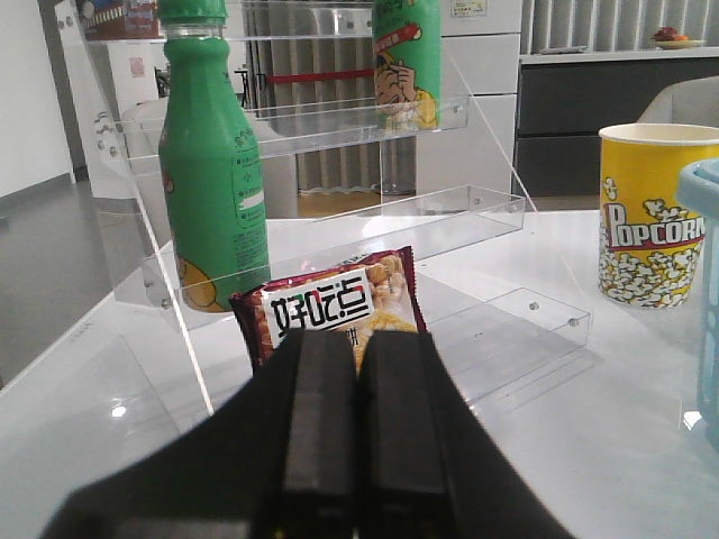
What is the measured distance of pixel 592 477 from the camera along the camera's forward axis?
0.36 m

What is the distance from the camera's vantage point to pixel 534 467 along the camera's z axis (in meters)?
0.37

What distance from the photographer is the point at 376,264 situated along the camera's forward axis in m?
0.40

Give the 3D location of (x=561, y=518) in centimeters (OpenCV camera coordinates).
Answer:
(12.1, 16.4, 33.4)

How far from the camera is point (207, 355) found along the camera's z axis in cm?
53.5

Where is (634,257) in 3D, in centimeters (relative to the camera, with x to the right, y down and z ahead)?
(27.9, 1.3, 56.5)

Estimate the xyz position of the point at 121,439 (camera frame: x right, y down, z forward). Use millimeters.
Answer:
(-181, 148, 421)

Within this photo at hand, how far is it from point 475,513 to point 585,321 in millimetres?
533

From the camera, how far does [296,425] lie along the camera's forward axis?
82mm

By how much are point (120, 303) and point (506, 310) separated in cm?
44.2

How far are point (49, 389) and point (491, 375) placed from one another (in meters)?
0.39

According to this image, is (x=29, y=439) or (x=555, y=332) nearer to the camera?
(x=29, y=439)

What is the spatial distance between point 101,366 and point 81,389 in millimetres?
36

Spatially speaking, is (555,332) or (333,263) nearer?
(333,263)

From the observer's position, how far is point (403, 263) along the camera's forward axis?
414 mm

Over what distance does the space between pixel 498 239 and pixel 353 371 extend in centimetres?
73.4

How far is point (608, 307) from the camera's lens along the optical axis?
58.9 centimetres

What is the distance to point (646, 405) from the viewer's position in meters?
0.43

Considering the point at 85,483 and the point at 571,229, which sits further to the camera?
the point at 571,229

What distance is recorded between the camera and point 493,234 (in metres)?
0.52

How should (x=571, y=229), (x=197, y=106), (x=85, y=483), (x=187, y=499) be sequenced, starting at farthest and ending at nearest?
(x=571, y=229), (x=85, y=483), (x=197, y=106), (x=187, y=499)

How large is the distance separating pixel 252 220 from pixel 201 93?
0.289 ft

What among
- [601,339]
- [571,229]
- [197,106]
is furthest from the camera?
[571,229]
